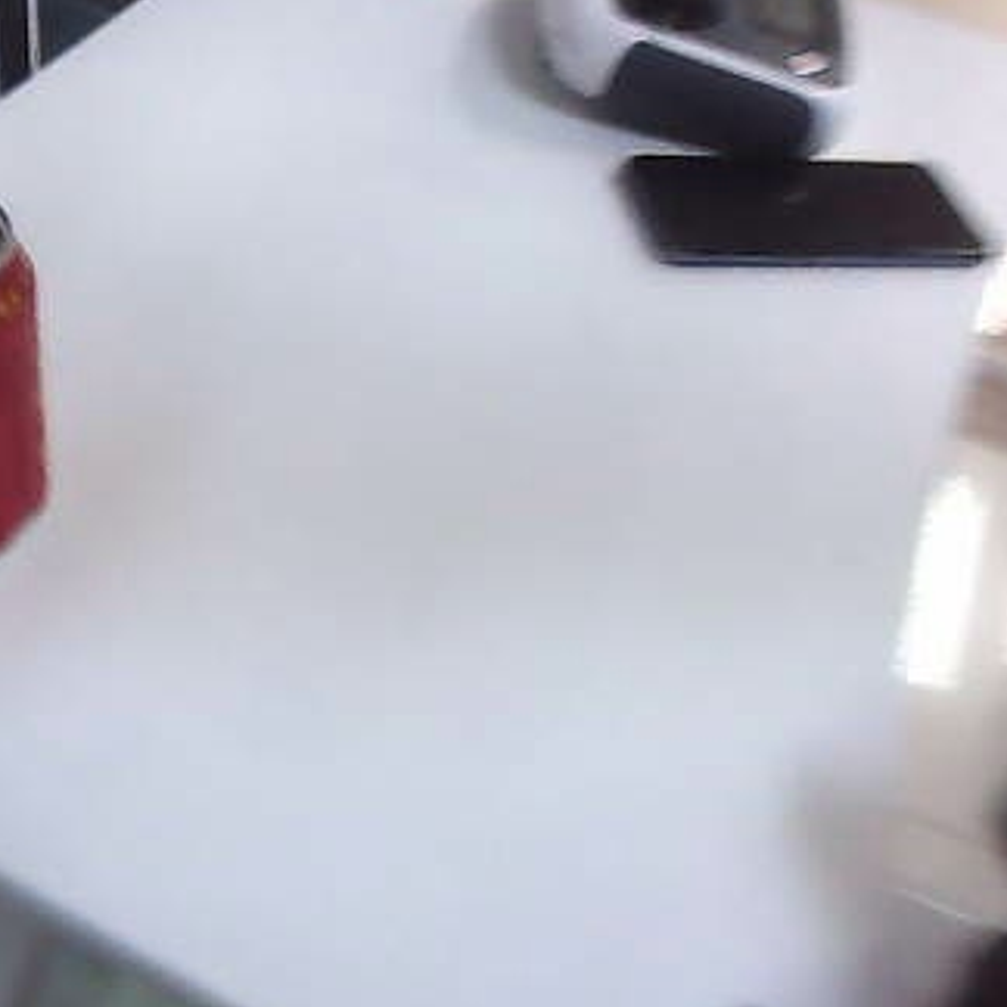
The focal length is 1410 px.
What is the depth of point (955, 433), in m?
0.555
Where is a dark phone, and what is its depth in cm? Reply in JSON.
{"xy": [803, 209], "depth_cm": 63.6}
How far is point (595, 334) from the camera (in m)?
0.575
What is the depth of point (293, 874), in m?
0.396
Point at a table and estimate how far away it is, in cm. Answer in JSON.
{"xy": [470, 585], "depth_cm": 47.5}
